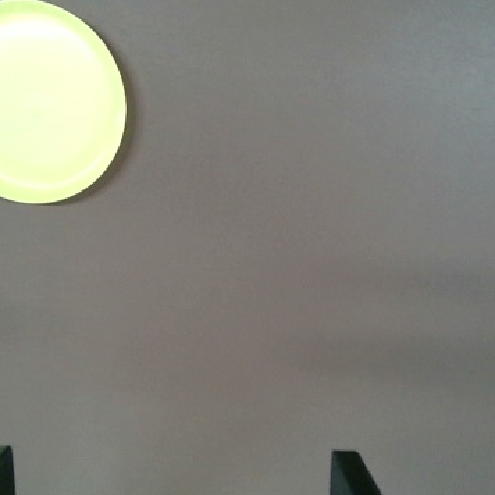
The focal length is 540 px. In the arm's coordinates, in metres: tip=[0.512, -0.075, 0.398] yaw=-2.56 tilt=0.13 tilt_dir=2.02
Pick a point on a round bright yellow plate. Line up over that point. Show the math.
Round bright yellow plate: at (25, 85)
Spot straight below the gripper: (205, 232)
Gap right in the picture ~ -0.168 m
Gap up in the picture ~ 0.145 m
Picture right, in the arm's axes = (cos(yaw), sin(yaw)) = (cos(-2.56), sin(-2.56)) = (-0.836, -0.549)
Picture up, in the arm's axes = (-sin(yaw), cos(yaw)) = (0.549, -0.836)
Move = gap right * picture right + gap up * picture up = -0.168 * (-0.836, -0.549) + 0.145 * (0.549, -0.836) = (0.220, -0.029) m
New position = tip + move = (0.512, -0.075) + (0.220, -0.029) = (0.732, -0.104) m
Length of the move = sqrt(0.220**2 + (-0.029)**2) = 0.222 m
Lined up before moving (within 0.02 m)? 0.222 >= 0.02, so no
